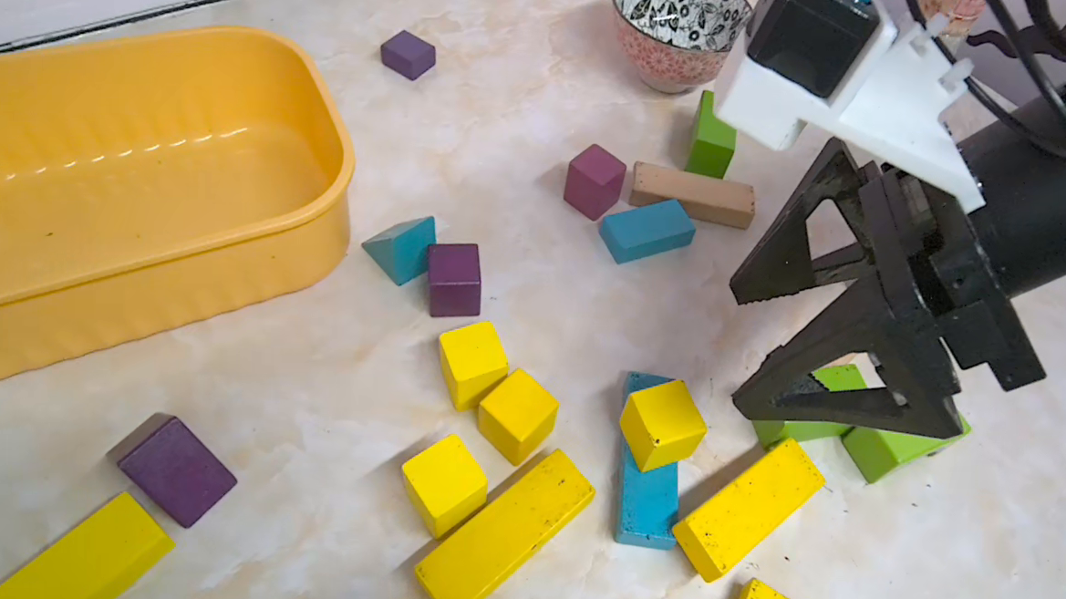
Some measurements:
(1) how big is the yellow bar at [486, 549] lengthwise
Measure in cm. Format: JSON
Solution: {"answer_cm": 9}
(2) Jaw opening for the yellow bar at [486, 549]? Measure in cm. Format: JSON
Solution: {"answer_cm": 3}
